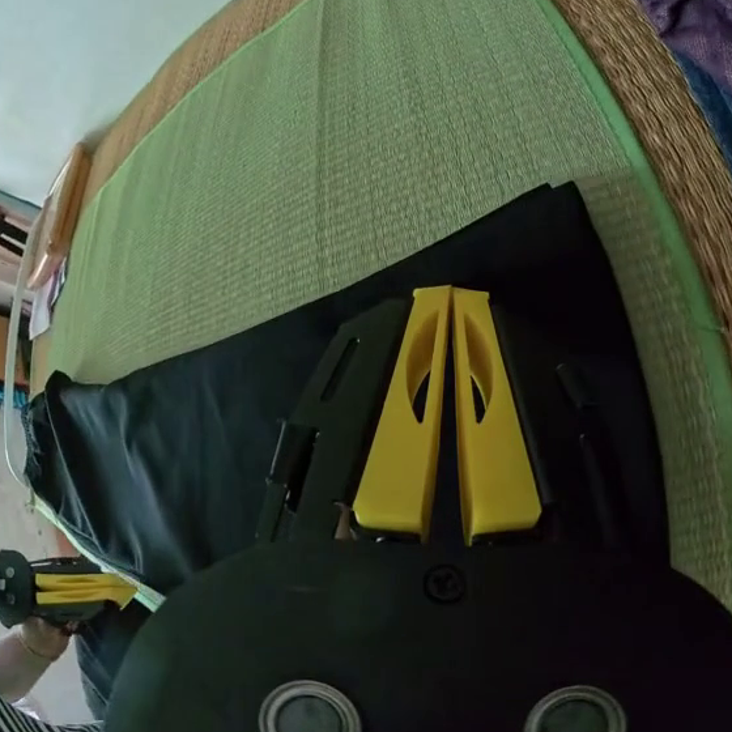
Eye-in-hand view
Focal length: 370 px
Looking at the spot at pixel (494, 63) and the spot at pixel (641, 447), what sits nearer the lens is the spot at pixel (641, 447).
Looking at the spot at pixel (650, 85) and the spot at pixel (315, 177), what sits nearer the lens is the spot at pixel (650, 85).
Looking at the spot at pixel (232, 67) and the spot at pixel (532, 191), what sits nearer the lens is the spot at pixel (532, 191).
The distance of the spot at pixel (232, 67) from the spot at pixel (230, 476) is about 575 millimetres.
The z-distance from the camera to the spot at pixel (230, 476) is 312 millimetres.
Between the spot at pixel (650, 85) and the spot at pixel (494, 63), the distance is 124 millimetres.
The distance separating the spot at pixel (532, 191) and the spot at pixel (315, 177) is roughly 192 millimetres.
